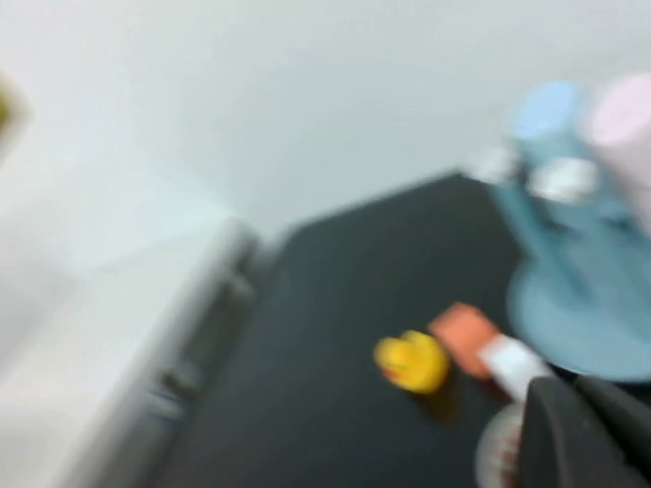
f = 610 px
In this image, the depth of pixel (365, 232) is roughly 0.72 m.
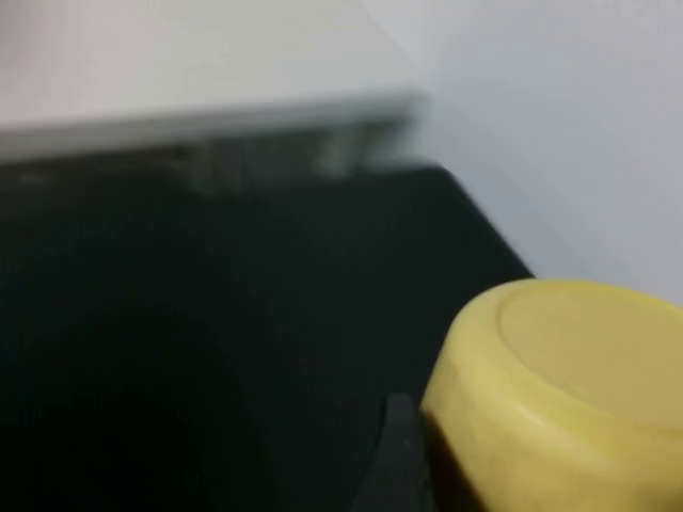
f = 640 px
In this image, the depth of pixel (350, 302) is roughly 0.53 m.
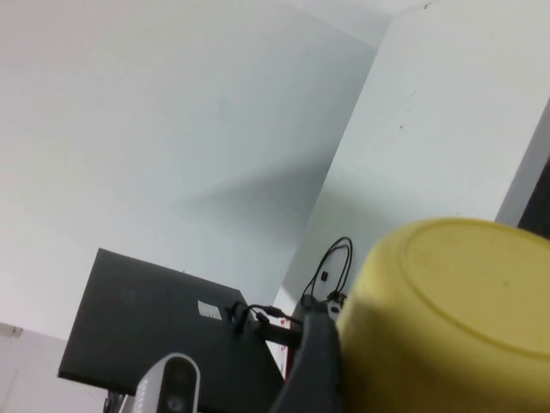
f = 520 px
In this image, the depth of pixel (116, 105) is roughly 1.05 m.
